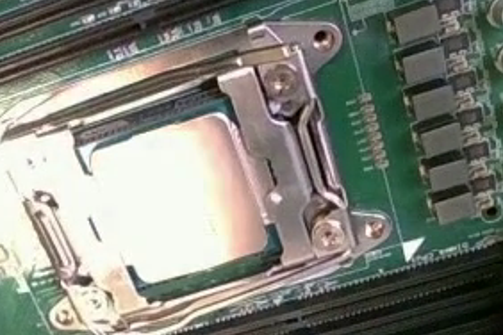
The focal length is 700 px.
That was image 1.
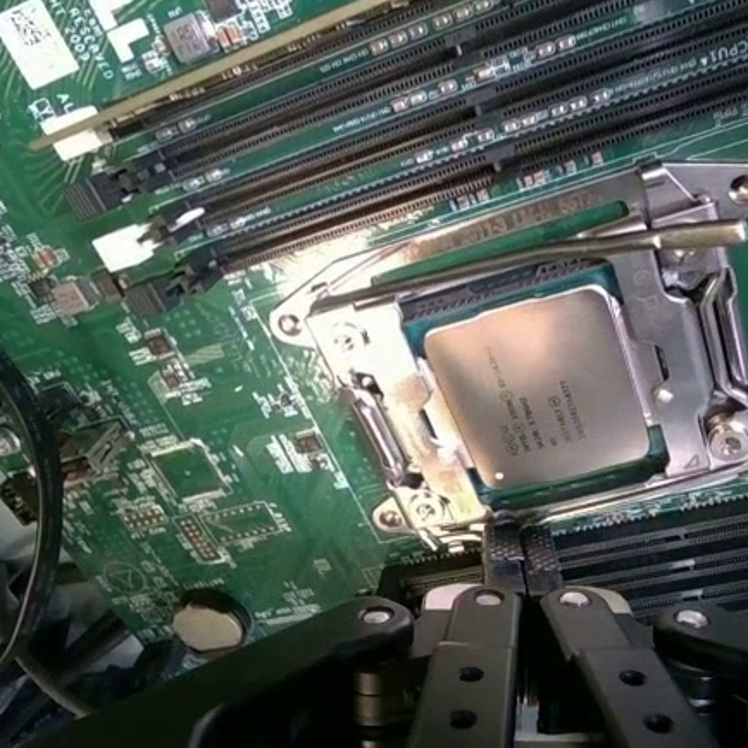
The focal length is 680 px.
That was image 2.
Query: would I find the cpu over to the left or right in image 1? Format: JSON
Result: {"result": "left"}
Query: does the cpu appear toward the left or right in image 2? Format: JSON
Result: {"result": "right"}
